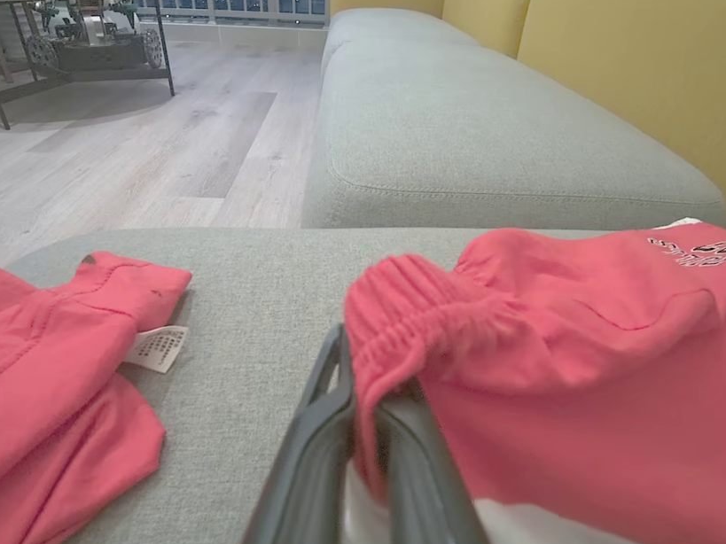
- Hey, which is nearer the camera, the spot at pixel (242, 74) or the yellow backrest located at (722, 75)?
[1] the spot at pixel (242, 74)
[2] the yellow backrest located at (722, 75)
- 2
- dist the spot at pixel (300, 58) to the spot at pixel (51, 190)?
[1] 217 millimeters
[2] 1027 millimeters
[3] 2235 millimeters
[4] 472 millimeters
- 3
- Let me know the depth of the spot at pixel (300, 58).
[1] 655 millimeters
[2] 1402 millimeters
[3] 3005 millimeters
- 3
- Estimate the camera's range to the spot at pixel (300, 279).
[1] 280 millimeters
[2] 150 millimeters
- 1
